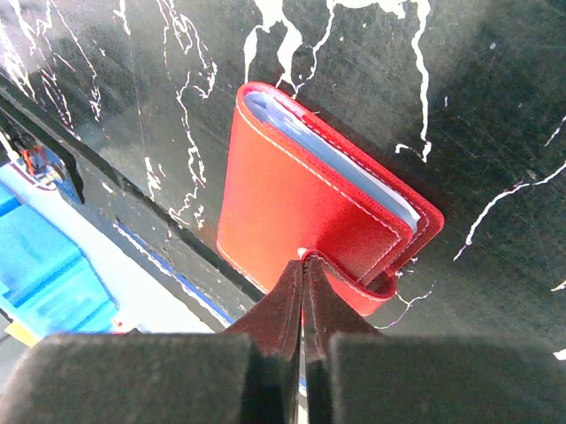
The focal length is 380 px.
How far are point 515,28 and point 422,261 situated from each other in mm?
82

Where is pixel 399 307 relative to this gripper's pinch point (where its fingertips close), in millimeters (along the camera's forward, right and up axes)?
(14, 42, -21)

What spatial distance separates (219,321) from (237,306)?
4.7cm

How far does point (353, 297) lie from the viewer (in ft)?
0.491

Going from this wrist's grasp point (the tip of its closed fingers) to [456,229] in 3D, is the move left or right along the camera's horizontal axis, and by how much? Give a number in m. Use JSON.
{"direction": "right", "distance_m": 0.047}

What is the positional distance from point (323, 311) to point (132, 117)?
0.555 ft

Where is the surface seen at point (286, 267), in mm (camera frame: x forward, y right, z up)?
(132, 2, -19)

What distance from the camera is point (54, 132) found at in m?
0.329

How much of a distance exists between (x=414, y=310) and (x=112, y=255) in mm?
388

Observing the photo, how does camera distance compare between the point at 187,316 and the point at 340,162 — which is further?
the point at 187,316

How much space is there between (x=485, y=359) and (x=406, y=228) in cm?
8.3

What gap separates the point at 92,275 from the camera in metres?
0.607

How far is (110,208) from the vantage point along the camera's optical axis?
0.349 meters

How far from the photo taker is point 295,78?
0.124 m

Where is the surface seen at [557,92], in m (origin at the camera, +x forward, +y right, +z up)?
(0.079, 0.060, 0.026)

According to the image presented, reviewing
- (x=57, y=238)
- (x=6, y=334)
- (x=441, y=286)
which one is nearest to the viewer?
(x=441, y=286)

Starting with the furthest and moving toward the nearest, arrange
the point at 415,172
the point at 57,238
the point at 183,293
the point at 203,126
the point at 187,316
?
the point at 57,238
the point at 187,316
the point at 183,293
the point at 203,126
the point at 415,172

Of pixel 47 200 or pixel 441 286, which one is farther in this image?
pixel 47 200

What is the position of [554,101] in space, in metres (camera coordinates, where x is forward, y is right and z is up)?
(0.080, 0.060, 0.024)

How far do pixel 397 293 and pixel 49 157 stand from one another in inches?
12.71

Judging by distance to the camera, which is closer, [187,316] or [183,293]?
[183,293]

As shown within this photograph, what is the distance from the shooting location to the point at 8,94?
1.122ft

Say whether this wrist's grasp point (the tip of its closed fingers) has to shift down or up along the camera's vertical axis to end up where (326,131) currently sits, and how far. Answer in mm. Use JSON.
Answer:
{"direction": "up", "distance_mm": 47}

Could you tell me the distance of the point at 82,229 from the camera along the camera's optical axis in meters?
0.466

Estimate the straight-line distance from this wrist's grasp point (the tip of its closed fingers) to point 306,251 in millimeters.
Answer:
6

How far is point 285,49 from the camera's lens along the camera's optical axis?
0.391 ft

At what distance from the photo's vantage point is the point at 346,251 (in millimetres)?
135
